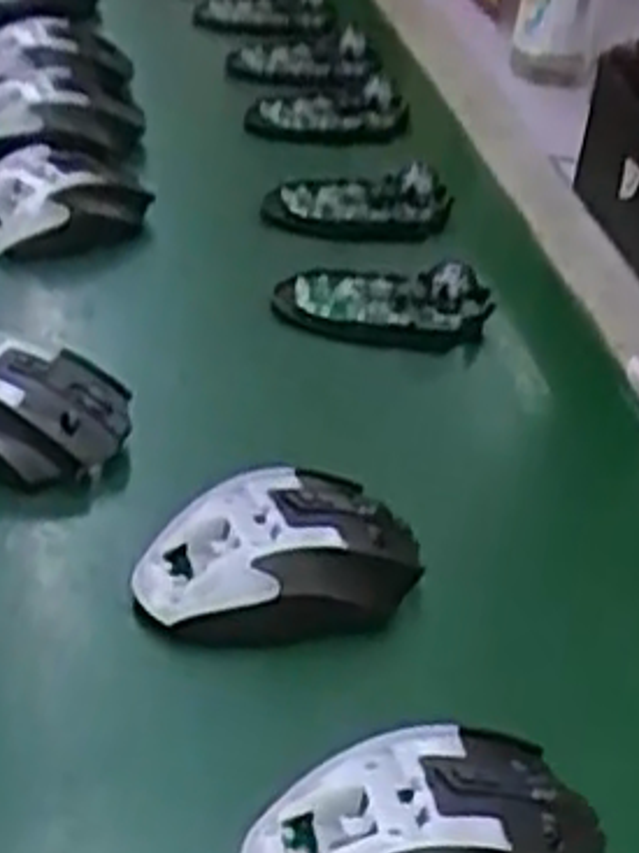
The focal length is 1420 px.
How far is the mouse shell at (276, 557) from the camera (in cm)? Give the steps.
Endpoints: (129, 581), (417, 538)
Real size ≈ 11.7 cm
Size in the image = √((417 - 129)² + (581 - 538)²) = 291 px
Depth = focal length · real size / size in the image = 1420 · 11.7 / 291 = 57.1 cm
